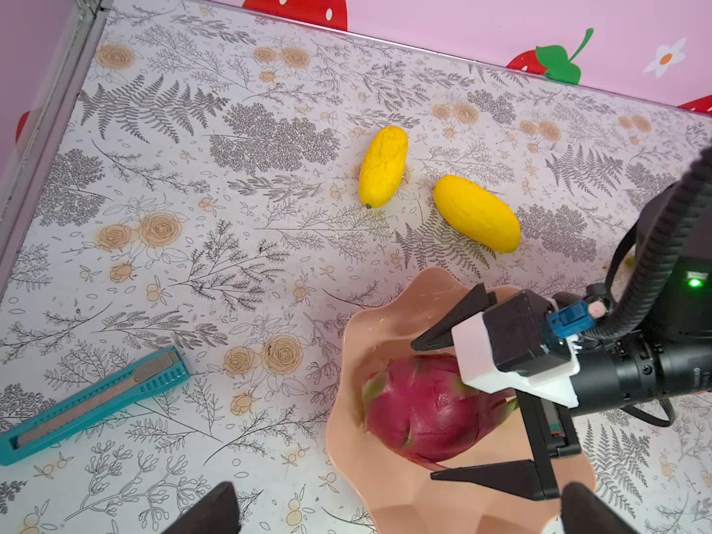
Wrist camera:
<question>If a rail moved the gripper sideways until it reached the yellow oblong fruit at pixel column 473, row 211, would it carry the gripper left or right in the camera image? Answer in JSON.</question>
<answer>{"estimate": "right"}</answer>
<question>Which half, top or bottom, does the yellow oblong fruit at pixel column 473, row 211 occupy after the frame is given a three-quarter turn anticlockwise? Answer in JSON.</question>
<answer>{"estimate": "bottom"}</answer>
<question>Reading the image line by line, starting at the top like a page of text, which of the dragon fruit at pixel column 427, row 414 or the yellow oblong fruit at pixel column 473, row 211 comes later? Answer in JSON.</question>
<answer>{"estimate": "the dragon fruit"}</answer>
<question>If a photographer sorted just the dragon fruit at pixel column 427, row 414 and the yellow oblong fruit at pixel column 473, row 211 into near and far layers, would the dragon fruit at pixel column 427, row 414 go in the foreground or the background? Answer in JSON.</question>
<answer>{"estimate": "the foreground"}</answer>
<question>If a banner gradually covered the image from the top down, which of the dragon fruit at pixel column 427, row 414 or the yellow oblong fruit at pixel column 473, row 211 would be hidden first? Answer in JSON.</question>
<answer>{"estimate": "the yellow oblong fruit"}</answer>
